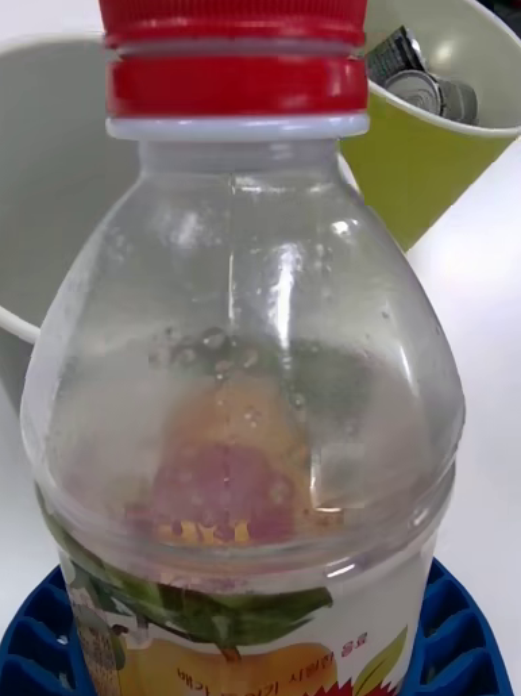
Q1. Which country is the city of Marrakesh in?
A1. Marrakesh is in Morocco.

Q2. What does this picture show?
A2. A clear plastic bottle with a red cap and a fruit-themed label is seen up close, with a whitish container and a yellow-green container holding metallic items behind it.

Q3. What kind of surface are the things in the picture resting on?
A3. They appear to be on a plain white surface.

Q4. quick q: the green bin at pixel 439,123 under 9 in from the cam? Answer yes or no.
A4. no

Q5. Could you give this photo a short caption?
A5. Close-up of a capped plastic bottle

